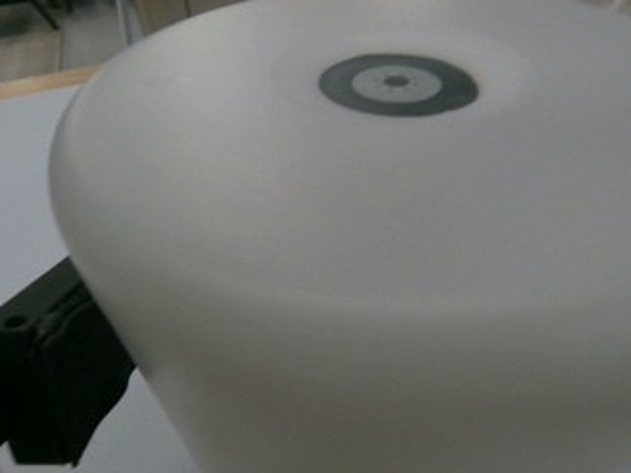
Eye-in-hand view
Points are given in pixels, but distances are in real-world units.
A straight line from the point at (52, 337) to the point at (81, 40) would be 2939 mm long.
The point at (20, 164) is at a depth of 268 mm.
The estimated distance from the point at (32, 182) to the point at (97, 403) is 225 mm.
